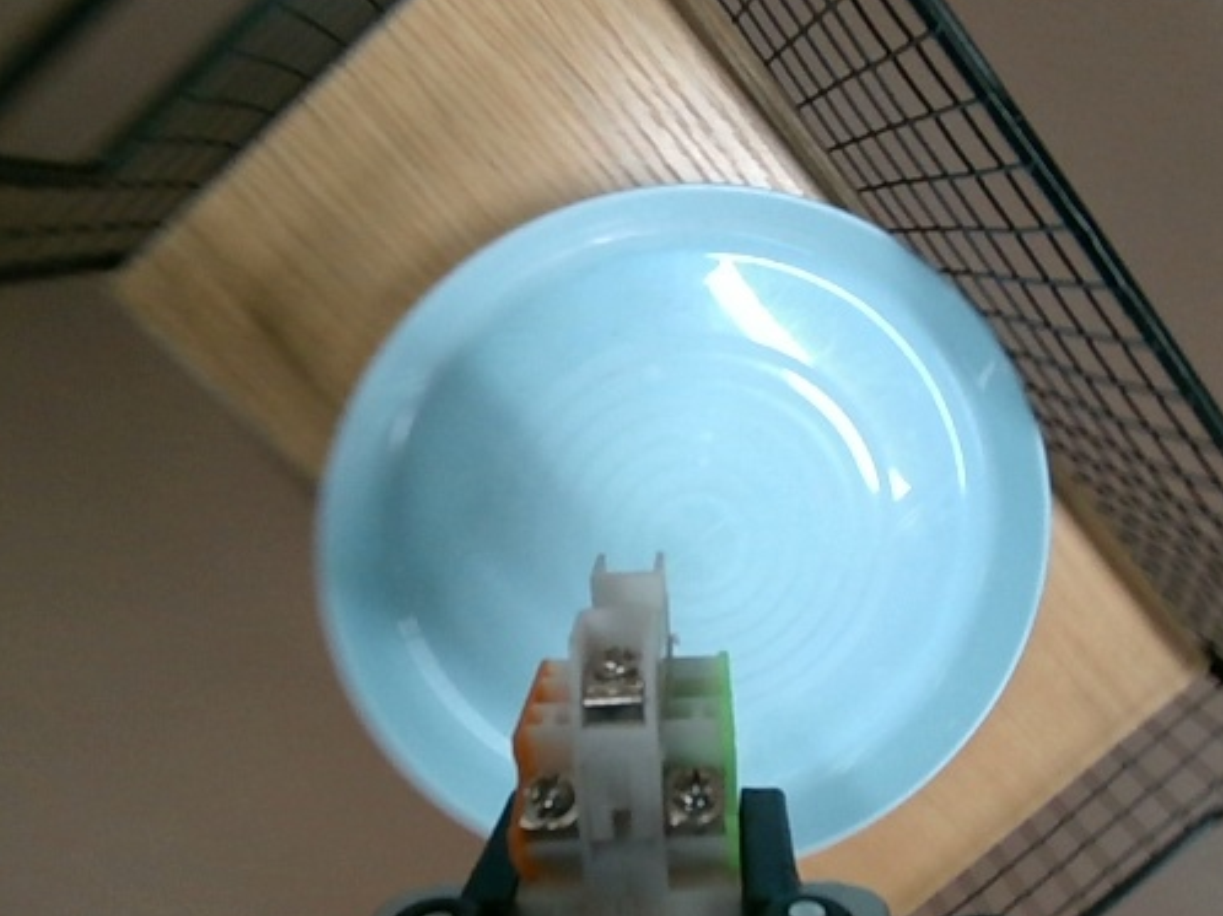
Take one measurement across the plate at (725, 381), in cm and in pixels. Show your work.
Physical size ≈ 18.3 cm
Opposite edges: (323, 492), (1046, 536)
Size in pixels = √((1046 - 323)² + (536 - 492)²) = 724 px
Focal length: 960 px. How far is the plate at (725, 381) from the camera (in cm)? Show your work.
Distance = focal length · physical size / size in pixels = 960 · 18.3 / 724 = 24.3 cm
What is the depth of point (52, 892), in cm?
44.1
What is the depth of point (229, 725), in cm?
42.9
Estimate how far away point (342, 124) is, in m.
0.221
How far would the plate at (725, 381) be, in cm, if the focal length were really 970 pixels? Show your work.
Distance = focal length · physical size / size in pixels = 970 · 18.3 / 724 = 24.5 cm
